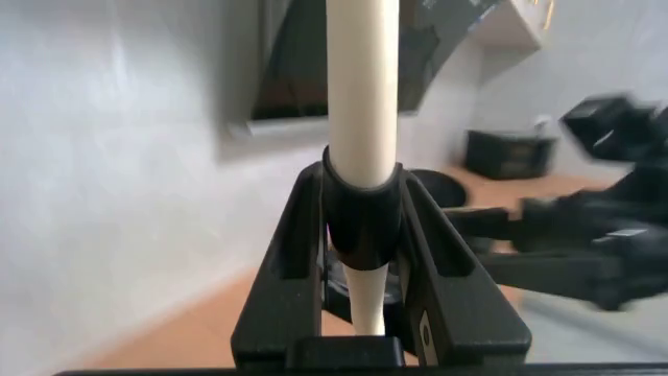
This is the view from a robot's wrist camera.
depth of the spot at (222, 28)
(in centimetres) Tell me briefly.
57.5 centimeters, roughly.
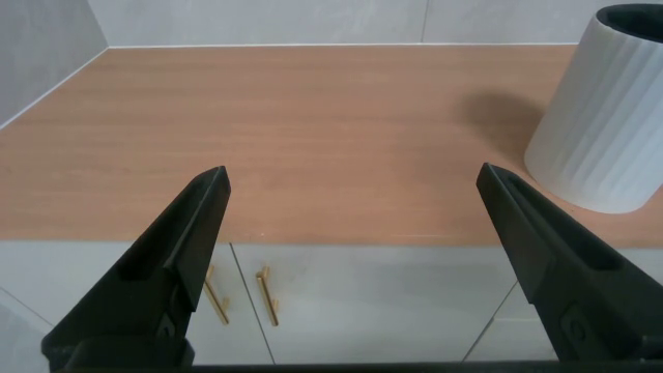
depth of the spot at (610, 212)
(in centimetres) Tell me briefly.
37.0 centimeters, roughly.
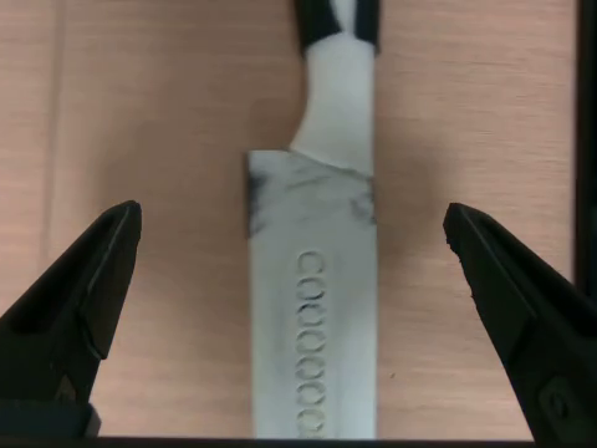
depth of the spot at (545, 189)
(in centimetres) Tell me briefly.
16.2 centimeters, roughly.
